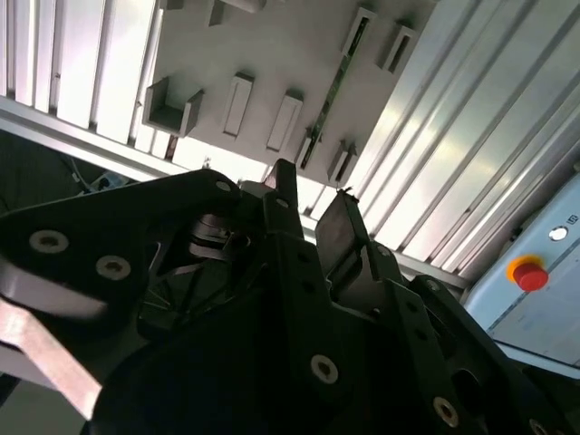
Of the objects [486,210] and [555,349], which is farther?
[555,349]

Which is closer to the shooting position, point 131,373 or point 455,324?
point 131,373

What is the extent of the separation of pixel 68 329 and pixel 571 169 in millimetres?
443

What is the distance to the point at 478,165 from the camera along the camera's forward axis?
36.2cm

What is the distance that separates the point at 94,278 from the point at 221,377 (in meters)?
0.029

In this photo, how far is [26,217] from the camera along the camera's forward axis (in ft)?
0.225

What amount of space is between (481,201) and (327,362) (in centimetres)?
37.9

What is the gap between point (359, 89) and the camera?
322 mm

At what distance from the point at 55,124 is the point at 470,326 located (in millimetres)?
406

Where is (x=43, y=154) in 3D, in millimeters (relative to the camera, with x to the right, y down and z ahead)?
(-896, -224, 1299)

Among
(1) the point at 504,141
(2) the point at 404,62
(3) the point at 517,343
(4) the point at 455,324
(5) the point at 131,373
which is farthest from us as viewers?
(3) the point at 517,343

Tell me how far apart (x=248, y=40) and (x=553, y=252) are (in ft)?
1.195

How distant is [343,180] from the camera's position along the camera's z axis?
349 mm

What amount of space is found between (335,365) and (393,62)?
0.938 ft

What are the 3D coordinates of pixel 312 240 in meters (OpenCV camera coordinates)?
(0.027, 0.029, 0.421)

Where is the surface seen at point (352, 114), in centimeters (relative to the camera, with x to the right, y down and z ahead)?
(6.0, -9.4, 33.4)

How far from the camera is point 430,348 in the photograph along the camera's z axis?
80 mm

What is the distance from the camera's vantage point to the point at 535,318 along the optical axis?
0.418 meters

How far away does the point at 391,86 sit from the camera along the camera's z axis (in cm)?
32.0

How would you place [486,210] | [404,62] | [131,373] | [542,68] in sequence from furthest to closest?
[486,210] → [542,68] → [404,62] → [131,373]

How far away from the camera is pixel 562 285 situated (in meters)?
0.389

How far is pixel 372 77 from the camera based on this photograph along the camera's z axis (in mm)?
316

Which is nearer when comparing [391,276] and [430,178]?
[391,276]
